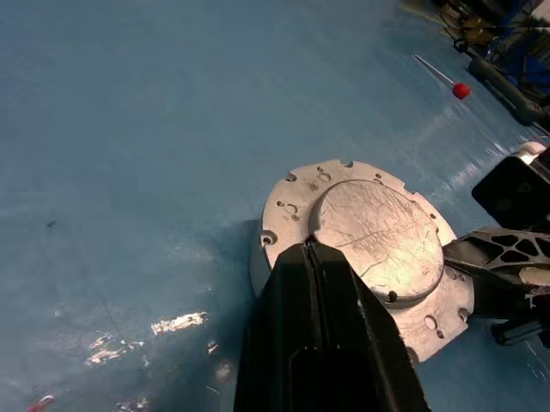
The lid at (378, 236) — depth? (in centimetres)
11.9

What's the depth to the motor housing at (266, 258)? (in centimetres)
11.0

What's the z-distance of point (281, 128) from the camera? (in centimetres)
23.6

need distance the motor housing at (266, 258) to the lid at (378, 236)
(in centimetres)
4.1

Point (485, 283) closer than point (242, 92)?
yes

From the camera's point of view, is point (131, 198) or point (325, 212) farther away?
point (131, 198)

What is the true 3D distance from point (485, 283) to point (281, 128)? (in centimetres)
15.3

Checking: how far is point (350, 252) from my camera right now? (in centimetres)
11.2

